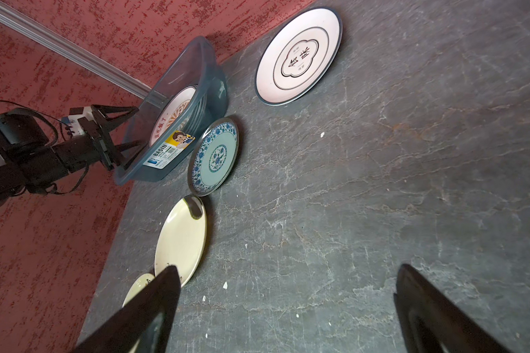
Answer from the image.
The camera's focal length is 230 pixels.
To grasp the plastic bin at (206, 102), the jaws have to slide left.
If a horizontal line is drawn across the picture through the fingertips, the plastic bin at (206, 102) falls above it.
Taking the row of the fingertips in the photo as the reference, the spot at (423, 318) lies below it.
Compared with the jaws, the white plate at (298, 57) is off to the right.
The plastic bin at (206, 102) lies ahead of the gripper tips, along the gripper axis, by 16 in.
